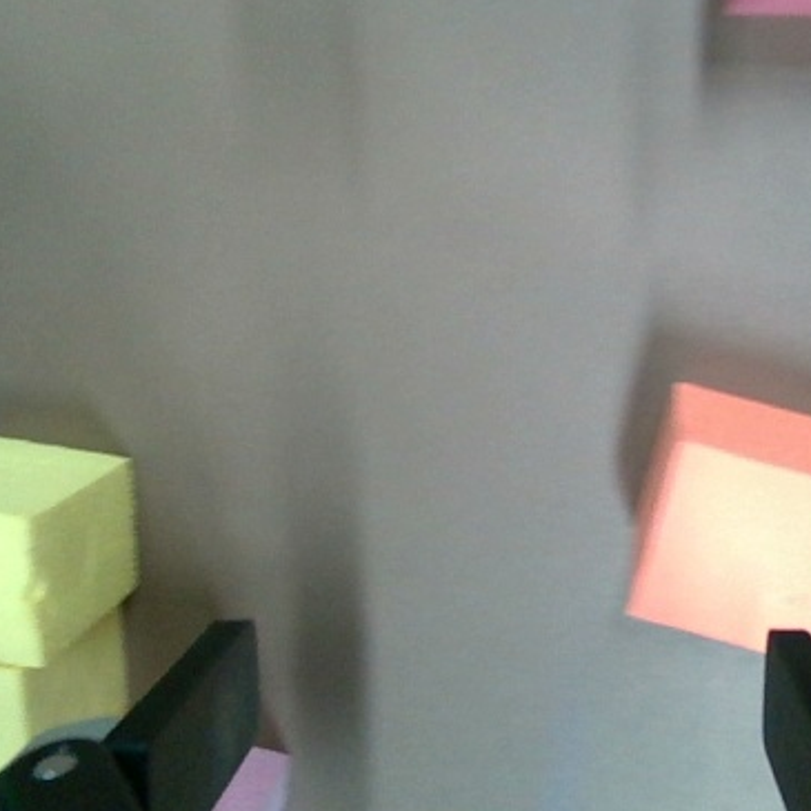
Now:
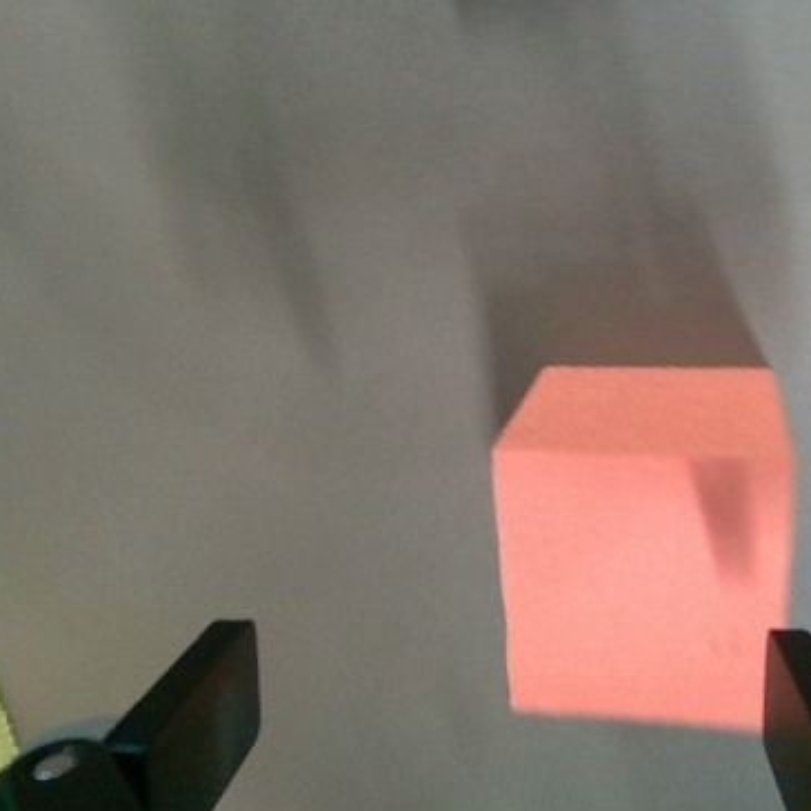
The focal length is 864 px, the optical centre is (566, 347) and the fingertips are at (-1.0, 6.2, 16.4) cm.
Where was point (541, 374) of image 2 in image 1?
[678, 386]
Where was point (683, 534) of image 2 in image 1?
[783, 525]
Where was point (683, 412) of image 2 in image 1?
[790, 442]
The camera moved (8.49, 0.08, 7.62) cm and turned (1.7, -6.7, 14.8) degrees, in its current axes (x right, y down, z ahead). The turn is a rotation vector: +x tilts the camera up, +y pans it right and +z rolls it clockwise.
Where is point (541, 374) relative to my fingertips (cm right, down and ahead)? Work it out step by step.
In image 1: (678, 386)
Lens distortion: small
Corrected for the turn = (678, 386) rotated by (-1.7, 6.7, -14.8) degrees = (792, 369)
Disparity in x = 792 - 541 = 251 px
Pixels from centre = 792 - 566 = 226 px
Depth = (focal length × move right - pixels from centre × move ahead) / disparity = (864 × 8.49 - 226 × 7.62) / 251 = (7335.36 - 1722.12) / 251 = 5613.24 / 251 = 22.4 cm
Right of the camera = (x - centre x) × depth / focal length = (541 - 566) × 22.4 / 864 = -0.6 cm
Down from the camera = (y - centre y) × depth / focal length = (374 - 347) × 22.4 / 864 = 0.7 cm
From the fingertips = (right, down, depth) - fingertips = (-0.6, 0.7, 22.4) - (-1.0, 6.2, 16.4) = (0.4, -5.5, 6.0) cm
Between the fingers? no
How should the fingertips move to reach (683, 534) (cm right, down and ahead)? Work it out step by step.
In image 1: (783, 525)
Lens distortion: small
Corrected for the turn = (783, 525) rotated by (-1.7, 6.7, -14.8) degrees = (939, 482)
Disparity in x = 939 - 683 = 256 px
Pixels from centre = 939 - 566 = 373 px
Depth = (focal length × move right - pixels from centre × move ahead) / disparity = (864 × 8.49 - 373 × 7.62) / 256 = (7335.36 - 2842.26) / 256 = 4493.1 / 256 = 17.6 cm
Right of the camera = (x - centre x) × depth / focal length = (683 - 566) × 17.6 / 864 = 2.4 cm
Down from the camera = (y - centre y) × depth / focal length = (534 - 347) × 17.6 / 864 = 3.8 cm
From the fingertips = (right, down, depth) - fingertips = (2.4, 3.8, 17.6) - (-1.0, 6.2, 16.4) = (3.4, -2.4, 1.2) cm
Between the fingers? no
